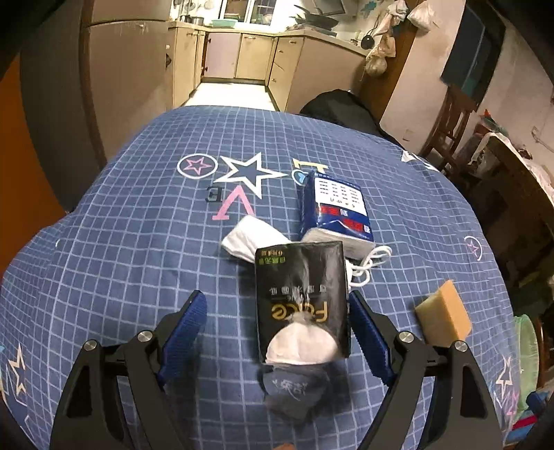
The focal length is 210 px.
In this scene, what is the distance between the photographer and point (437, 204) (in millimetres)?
244

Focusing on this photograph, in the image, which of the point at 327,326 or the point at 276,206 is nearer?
the point at 327,326

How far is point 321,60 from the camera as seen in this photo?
1.008 meters

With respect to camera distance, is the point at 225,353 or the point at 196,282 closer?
the point at 225,353

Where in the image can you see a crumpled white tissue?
(251,241)

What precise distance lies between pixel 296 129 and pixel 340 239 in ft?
0.695

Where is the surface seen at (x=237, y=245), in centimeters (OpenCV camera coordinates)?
(-2.4, 0.6, 12.8)

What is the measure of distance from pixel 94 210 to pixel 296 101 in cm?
149.3

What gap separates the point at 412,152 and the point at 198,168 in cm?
174.5

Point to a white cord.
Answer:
(369, 265)

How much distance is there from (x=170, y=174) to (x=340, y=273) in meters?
0.168

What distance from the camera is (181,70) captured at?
43.32 inches

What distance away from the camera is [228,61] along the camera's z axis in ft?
6.353

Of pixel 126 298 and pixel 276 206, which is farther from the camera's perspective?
pixel 276 206

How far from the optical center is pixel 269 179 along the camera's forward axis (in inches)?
7.64

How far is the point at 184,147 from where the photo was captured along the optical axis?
206 mm

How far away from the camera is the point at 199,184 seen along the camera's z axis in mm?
174

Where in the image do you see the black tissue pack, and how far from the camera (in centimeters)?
(302, 300), 9.8 centimeters

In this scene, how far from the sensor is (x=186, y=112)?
270 millimetres

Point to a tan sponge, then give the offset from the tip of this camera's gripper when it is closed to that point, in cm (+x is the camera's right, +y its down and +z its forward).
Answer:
(445, 310), offset (12.2, 1.9, -2.1)

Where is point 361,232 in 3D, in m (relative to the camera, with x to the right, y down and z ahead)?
(0.060, -0.002, 0.141)
